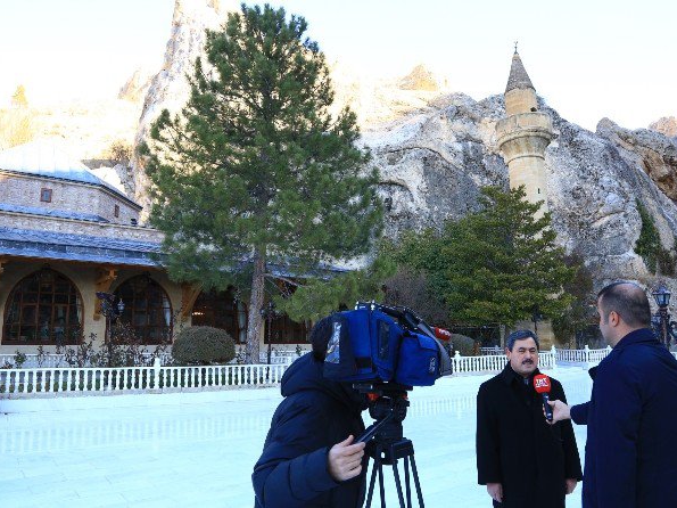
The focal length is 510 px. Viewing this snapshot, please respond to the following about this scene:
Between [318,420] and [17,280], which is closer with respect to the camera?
[318,420]

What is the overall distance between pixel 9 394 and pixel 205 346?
4.49 metres

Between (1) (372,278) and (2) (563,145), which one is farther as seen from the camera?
(2) (563,145)

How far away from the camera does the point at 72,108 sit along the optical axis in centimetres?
5889

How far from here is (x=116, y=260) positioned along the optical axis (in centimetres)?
1557

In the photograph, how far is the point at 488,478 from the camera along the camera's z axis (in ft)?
9.01

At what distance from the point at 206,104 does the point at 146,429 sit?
908 centimetres

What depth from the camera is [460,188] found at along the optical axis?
3492cm

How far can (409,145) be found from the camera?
1370 inches

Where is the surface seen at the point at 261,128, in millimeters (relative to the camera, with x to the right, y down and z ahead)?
(-2128, -3457, 14028)

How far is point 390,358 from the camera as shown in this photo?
1.56 m

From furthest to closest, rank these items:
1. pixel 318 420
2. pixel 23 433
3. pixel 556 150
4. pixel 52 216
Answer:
pixel 556 150, pixel 52 216, pixel 23 433, pixel 318 420

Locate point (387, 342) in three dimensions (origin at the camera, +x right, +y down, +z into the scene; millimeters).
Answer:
(149, 269, 1554)

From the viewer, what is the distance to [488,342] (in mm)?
23134

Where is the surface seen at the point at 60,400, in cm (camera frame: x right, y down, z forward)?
(-549, 289, 1011)

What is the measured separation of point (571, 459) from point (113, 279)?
52.4 ft

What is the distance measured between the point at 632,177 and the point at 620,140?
298 inches

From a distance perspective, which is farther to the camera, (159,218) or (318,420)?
(159,218)

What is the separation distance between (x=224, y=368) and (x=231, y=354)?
4.05 feet

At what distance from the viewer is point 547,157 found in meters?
35.8

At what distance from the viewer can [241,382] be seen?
12803 mm

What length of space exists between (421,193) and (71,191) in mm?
20861

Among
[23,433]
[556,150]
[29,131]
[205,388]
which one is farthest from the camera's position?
[29,131]
